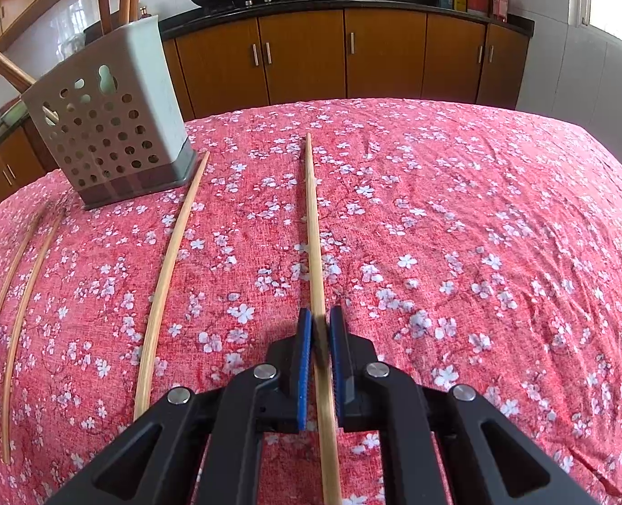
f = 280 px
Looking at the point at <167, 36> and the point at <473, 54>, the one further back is the point at <473, 54>.
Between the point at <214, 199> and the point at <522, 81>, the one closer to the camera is the point at <214, 199>.
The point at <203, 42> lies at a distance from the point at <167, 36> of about 18 cm.
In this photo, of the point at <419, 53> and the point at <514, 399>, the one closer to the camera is the point at <514, 399>.
